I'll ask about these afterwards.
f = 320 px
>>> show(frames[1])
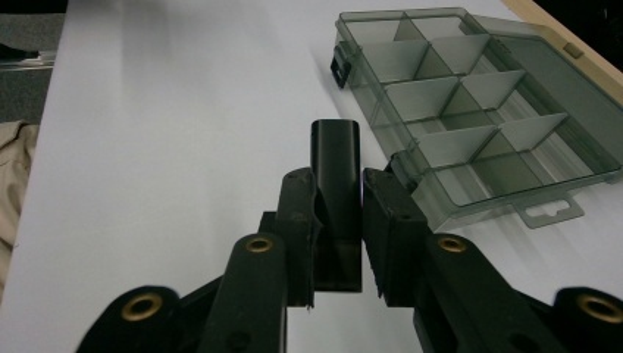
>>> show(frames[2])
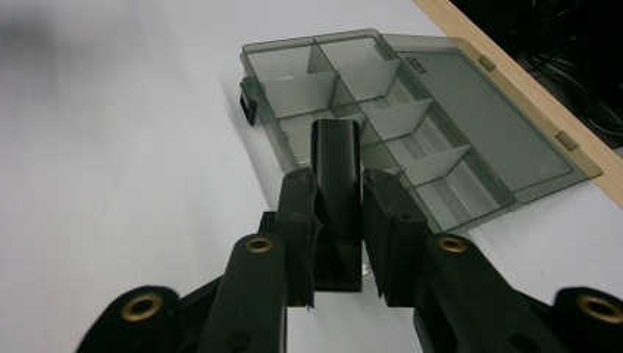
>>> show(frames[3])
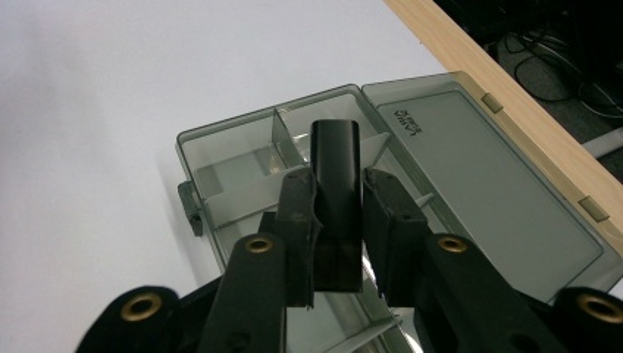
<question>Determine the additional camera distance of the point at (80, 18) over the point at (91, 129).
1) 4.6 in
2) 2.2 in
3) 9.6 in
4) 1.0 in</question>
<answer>2</answer>
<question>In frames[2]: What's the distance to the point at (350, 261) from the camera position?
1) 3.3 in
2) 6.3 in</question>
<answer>1</answer>
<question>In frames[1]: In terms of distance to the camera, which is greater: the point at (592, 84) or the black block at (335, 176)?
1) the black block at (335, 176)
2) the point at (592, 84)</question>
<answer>2</answer>
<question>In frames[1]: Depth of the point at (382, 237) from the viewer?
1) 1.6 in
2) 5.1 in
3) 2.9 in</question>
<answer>3</answer>
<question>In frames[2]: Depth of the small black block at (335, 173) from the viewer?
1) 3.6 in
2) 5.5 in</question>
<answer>1</answer>
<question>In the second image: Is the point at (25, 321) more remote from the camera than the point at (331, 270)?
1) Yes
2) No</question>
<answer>1</answer>
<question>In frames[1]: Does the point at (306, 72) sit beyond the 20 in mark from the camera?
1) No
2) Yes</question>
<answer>1</answer>
